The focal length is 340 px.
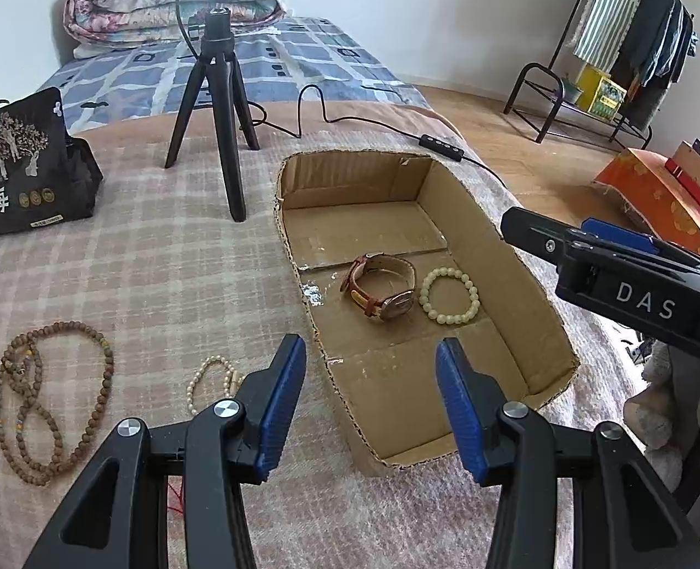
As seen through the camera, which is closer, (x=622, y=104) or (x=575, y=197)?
(x=575, y=197)

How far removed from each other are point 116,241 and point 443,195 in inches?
12.98

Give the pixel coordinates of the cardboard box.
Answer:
(483, 235)

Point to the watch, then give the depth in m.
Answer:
(383, 286), 0.289 m

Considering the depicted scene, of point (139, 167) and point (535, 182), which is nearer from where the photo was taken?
point (139, 167)

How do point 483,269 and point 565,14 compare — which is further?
point 565,14

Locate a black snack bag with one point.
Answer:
(10, 169)

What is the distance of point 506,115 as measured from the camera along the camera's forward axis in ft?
5.30

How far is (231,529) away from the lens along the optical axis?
0.05m

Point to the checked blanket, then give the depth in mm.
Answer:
[158,274], 258 mm

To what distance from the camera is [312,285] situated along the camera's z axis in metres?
0.27

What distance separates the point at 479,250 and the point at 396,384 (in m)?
0.15

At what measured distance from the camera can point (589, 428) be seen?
0.23m

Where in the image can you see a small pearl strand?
(210, 378)

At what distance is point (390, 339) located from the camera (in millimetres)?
257

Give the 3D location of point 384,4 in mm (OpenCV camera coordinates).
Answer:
(145, -1307, 1188)

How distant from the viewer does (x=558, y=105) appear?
1.29 m

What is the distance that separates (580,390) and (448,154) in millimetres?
367

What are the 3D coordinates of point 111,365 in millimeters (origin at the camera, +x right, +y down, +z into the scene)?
(-176, 63, 201)

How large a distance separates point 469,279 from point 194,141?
0.37 metres

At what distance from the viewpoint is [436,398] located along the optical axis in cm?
23.1

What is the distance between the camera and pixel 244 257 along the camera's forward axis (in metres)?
0.29
